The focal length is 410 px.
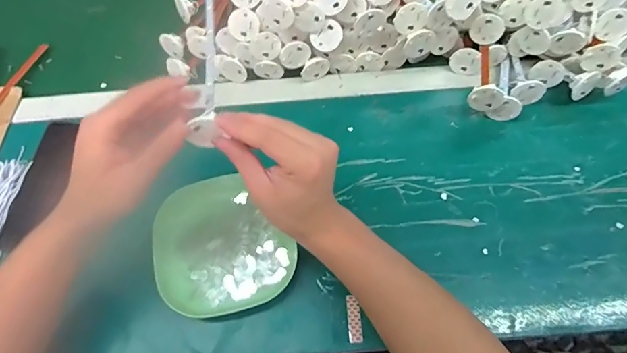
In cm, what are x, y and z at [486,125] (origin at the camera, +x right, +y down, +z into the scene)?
(21.4, -6.3, 51.0)

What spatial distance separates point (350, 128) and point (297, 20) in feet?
0.47

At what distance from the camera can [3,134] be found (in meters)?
0.49

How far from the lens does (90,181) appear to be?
305 mm

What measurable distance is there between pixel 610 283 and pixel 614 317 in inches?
1.30

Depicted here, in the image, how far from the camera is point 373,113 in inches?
20.30

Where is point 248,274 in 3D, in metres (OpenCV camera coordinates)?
(-0.068, 0.101, 0.420)

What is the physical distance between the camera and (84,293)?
0.39 metres

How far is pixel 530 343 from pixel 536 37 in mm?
635

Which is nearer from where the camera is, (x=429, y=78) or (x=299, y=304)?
(x=299, y=304)

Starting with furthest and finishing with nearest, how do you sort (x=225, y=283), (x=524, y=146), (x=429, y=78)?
(x=429, y=78) > (x=524, y=146) > (x=225, y=283)

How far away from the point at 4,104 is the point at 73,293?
294 mm

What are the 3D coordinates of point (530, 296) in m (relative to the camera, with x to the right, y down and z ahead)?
(0.215, 0.119, 0.416)

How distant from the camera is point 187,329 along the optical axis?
0.40 metres

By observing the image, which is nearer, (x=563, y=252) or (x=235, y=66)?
(x=563, y=252)

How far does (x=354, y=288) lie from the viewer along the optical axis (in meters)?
0.36

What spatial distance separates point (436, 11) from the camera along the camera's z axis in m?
0.47

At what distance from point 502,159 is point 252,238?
306 mm

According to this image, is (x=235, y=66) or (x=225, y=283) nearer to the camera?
(x=225, y=283)

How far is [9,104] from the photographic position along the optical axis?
0.51 meters

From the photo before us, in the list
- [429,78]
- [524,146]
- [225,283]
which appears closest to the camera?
[225,283]

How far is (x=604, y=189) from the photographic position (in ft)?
1.53

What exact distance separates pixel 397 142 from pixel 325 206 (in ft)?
0.61
